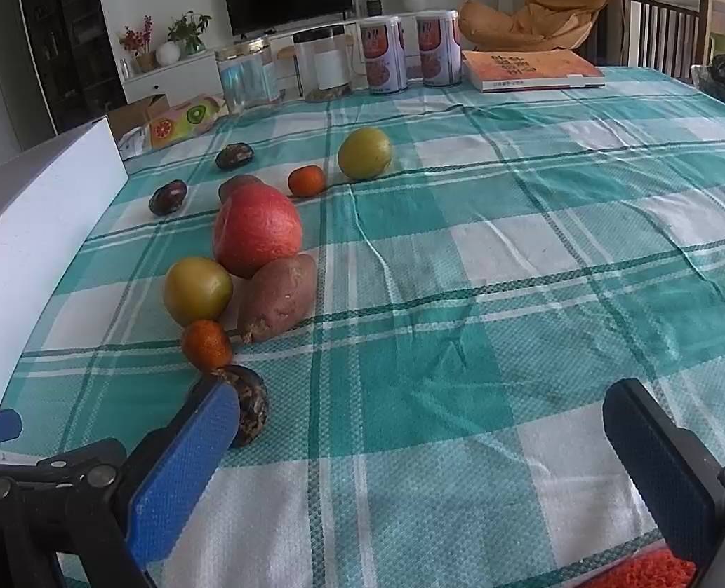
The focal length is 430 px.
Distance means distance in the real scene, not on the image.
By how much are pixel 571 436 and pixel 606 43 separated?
2661 mm

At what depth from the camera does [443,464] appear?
0.185 m

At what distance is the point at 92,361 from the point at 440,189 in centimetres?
32.2

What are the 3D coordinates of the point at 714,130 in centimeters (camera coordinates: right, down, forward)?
(45.0, -20.7, 39.0)

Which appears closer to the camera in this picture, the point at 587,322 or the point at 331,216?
the point at 587,322

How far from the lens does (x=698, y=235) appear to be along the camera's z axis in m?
0.260

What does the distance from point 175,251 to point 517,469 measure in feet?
1.072

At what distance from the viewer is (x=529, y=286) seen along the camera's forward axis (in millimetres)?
258

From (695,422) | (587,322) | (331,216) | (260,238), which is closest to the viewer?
(695,422)

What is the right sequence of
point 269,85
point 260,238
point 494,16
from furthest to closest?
point 494,16 > point 269,85 > point 260,238

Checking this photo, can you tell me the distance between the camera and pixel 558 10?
5.896 ft

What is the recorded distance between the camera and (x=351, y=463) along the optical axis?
0.636 feet

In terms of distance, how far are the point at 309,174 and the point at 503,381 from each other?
0.857 ft

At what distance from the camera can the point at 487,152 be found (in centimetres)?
40.5

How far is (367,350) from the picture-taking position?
0.243m

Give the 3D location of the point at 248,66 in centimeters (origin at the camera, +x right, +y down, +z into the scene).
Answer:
(-18.6, -34.1, 58.1)

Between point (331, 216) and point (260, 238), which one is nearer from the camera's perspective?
point (260, 238)

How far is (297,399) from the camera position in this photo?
22.8 centimetres

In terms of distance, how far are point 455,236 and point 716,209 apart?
24.1 centimetres

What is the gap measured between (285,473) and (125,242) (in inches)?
12.70

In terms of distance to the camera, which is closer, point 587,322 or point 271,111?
point 587,322

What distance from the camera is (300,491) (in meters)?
0.185

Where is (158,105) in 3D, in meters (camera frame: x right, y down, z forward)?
(-1.436, -1.233, 2.514)
